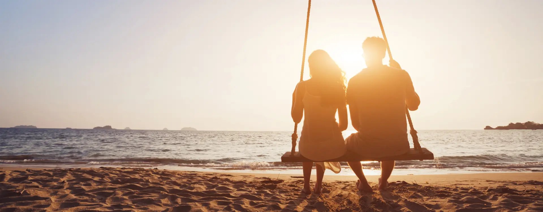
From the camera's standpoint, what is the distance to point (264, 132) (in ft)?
217

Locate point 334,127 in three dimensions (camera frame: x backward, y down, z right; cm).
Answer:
(-311, 23, 67)

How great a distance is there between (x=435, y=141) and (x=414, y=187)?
24.5 m

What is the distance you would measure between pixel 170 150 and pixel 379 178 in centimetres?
1282

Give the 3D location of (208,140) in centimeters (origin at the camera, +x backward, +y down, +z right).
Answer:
(-2609, 307, -560)

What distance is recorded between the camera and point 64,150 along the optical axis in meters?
14.7

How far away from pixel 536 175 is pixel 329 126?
629cm

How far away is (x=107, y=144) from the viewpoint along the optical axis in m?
18.8

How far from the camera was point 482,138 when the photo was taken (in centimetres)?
2838

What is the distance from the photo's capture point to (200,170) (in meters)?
7.86

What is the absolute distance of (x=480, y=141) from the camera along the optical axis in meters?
22.6

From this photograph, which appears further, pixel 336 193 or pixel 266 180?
pixel 266 180

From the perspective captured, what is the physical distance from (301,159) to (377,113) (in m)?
0.91

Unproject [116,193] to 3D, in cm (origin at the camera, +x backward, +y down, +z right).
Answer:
(-346, 103, -182)

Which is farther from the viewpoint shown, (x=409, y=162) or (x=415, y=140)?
(x=409, y=162)

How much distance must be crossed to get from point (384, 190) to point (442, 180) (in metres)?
2.45

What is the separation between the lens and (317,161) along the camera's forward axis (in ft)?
10.4

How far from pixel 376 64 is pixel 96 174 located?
4.56 metres

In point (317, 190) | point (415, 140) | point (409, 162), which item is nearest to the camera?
point (415, 140)

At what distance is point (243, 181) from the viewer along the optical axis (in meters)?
4.71

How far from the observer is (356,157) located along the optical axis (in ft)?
10.0

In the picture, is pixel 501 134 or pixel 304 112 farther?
pixel 501 134

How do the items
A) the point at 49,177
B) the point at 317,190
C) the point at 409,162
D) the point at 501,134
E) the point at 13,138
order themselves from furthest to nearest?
the point at 501,134, the point at 13,138, the point at 409,162, the point at 49,177, the point at 317,190
